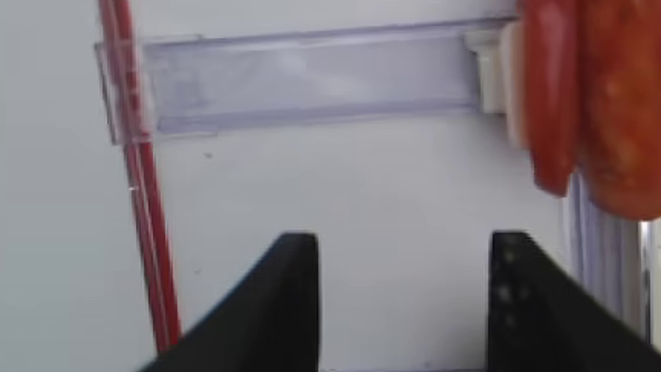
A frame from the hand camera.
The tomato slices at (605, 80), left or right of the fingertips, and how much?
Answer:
Right 63 mm.
